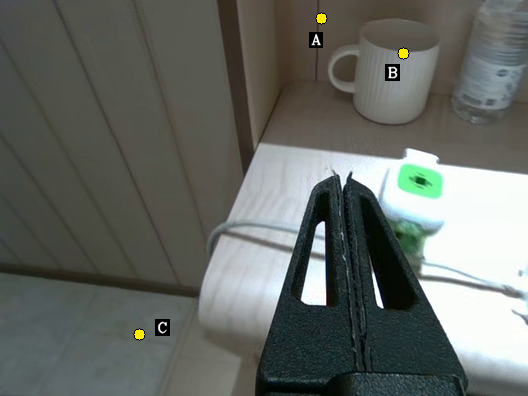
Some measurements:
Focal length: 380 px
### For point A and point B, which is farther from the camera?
Point A, by depth.

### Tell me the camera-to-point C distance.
That's 106cm.

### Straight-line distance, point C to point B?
Roughly 97cm.

